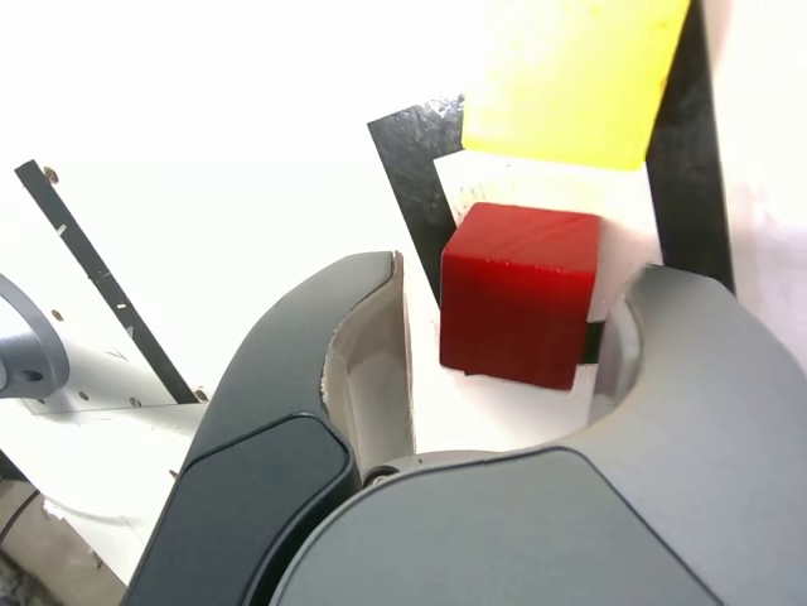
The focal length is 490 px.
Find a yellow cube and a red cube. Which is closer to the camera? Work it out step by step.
Yellow cube: at (574, 76), depth ≈ 10.4 cm
Red cube: at (517, 296), depth ≈ 13.0 cm
Compare the depths: 10.4 < 13.0
Answer: yellow cube
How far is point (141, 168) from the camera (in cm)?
21.2
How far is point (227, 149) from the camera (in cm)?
19.1
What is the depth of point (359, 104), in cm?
16.3
